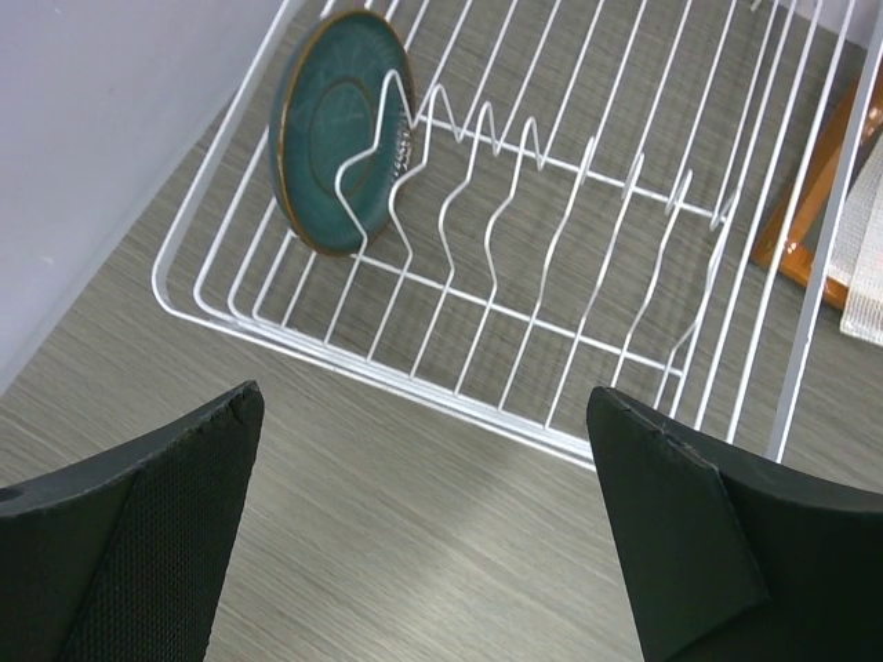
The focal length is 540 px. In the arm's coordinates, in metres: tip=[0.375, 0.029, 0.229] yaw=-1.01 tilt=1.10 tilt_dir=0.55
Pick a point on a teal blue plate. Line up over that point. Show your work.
Teal blue plate: at (326, 104)
Spot straight below the gripper: (430, 433)
Error right in the picture ≈ -0.057 m
Error up in the picture ≈ 0.171 m
Picture right, in the arm's axes = (cos(yaw), sin(yaw)) = (cos(-1.01), sin(-1.01)) = (0.532, -0.847)
Picture up, in the arm's axes = (-sin(yaw), cos(yaw)) = (0.847, 0.532)
Move = error right × picture right + error up × picture up = -0.057 × (0.532, -0.847) + 0.171 × (0.847, 0.532) = (0.115, 0.139) m
New position = tip + move = (0.375, 0.029) + (0.115, 0.139) = (0.490, 0.168) m
Length of the move = √(0.115² + 0.139²) = 0.180 m
Lined up before moving (within 0.02 m)? 0.180 ≥ 0.02, so no
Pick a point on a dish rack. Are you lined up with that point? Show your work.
Dish rack: at (581, 186)
Spot straight below the gripper: (430, 433)
Error right in the picture ≈ 0.107 m
Error up in the picture ≈ 0.171 m
Picture right, in the arm's axes = (cos(yaw), sin(yaw)) = (cos(-1.01), sin(-1.01)) = (0.532, -0.847)
Picture up, in the arm's axes = (-sin(yaw), cos(yaw)) = (0.847, 0.532)
Move = error right × picture right + error up × picture up = 0.107 × (0.532, -0.847) + 0.171 × (0.847, 0.532) = (0.202, 0.000) m
New position = tip + move = (0.375, 0.029) + (0.202, 0.000) = (0.577, 0.029) m
Length of the move = √(0.202² + 0.000²) = 0.202 m
Lined up (within 0.02 m)? 0.202 ≥ 0.02, so no
